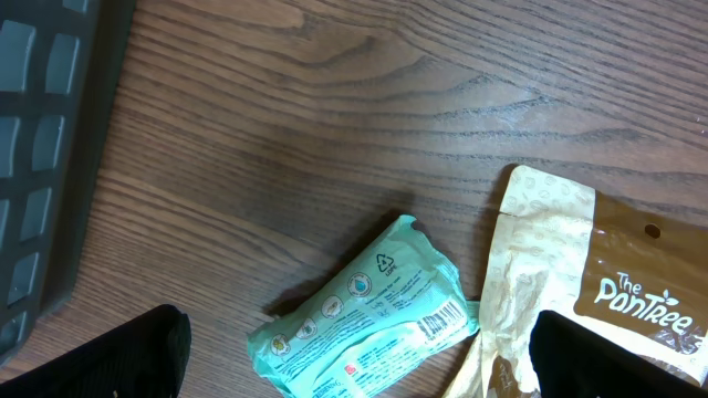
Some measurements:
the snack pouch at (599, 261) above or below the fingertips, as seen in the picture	above
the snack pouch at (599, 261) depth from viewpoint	17.3cm
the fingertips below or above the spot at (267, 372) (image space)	above
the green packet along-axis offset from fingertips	7.7cm
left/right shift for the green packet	right by 1.9cm
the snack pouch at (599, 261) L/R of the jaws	right
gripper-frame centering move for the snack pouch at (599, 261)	right by 11.9cm, down by 3.1cm
